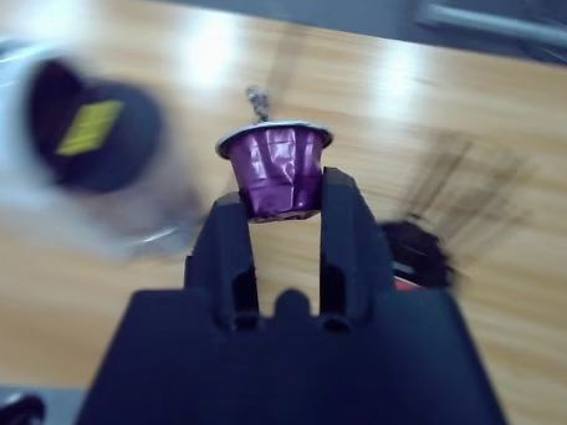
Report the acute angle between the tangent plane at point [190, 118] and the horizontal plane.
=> 0 deg
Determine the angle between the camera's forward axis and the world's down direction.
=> 25 deg
